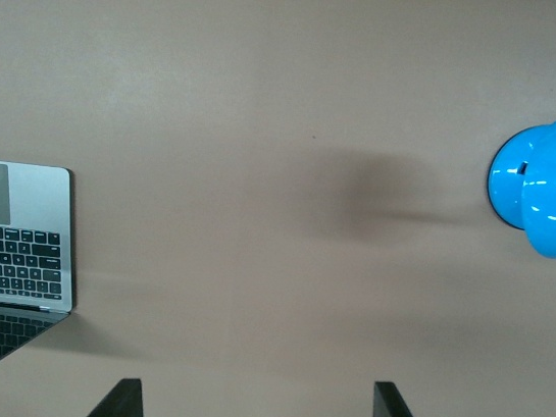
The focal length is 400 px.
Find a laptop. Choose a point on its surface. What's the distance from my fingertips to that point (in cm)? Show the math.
Where the fingertips would meet: at (261, 389), depth: about 16.4 cm
Laptop: at (15, 282), depth: about 57.3 cm
Ahead = object depth - fingertip depth = 57.3 - 16.4 = 40.9 cm
Right of the fingertips: about -38.7 cm
Down from the fingertips: about -0.6 cm
Straight-line distance = sqrt(ahead^2 + right^2 + down^2) = sqrt(40.9^2 + (-38.7)^2 + (-0.6)^2) = 56.3 cm
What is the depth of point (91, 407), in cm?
62.4
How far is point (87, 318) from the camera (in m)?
0.592
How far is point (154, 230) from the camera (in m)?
0.561
